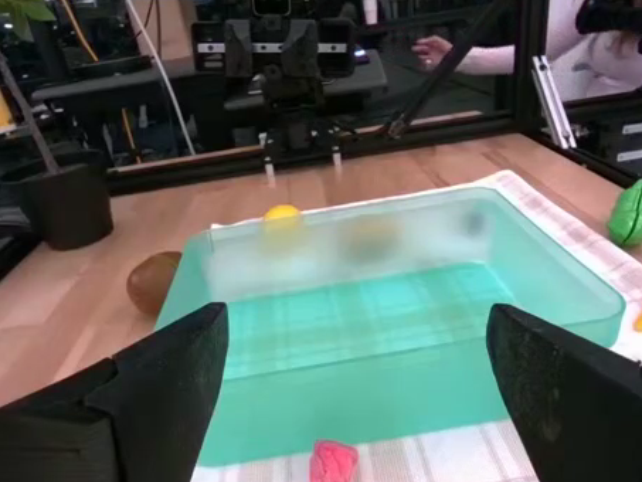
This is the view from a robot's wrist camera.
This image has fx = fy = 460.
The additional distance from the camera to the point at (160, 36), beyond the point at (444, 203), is 700 mm.
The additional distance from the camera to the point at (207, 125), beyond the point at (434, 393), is 811 mm.
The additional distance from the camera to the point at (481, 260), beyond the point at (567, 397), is 324 mm.
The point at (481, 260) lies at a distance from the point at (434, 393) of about 192 mm.
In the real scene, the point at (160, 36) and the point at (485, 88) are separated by 769 mm, point to point.
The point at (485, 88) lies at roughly 767 mm from the camera.
